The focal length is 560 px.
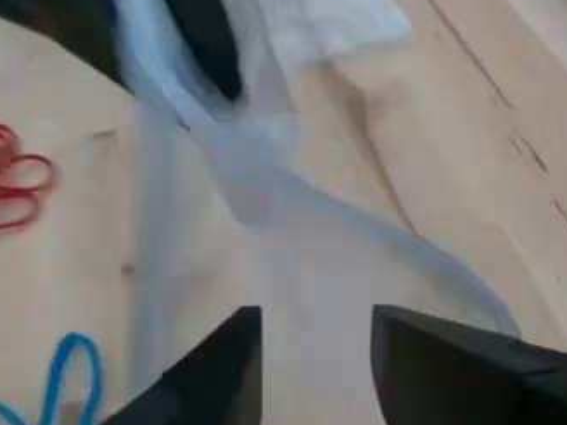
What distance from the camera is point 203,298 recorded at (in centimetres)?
26.0

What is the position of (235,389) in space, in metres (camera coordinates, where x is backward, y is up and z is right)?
(-0.069, -0.022, -0.006)

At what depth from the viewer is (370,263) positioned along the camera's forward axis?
0.266 m

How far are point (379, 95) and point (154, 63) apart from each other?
0.914 feet

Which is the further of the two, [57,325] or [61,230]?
[61,230]

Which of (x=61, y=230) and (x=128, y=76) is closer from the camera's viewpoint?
(x=128, y=76)

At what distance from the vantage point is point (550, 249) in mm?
267

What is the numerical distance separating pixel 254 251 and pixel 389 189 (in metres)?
0.077

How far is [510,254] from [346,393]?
10.4cm

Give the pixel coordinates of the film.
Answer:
(277, 228)

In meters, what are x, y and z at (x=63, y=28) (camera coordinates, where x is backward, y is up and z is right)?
(-0.084, 0.028, -0.033)

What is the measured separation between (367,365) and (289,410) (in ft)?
0.125

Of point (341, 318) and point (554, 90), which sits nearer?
point (341, 318)

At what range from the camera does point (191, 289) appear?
0.862ft

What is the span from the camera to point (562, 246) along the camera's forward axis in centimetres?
26.8

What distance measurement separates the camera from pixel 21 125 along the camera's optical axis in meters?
0.333

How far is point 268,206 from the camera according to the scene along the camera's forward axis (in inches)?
11.36

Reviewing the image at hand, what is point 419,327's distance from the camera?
0.295 feet
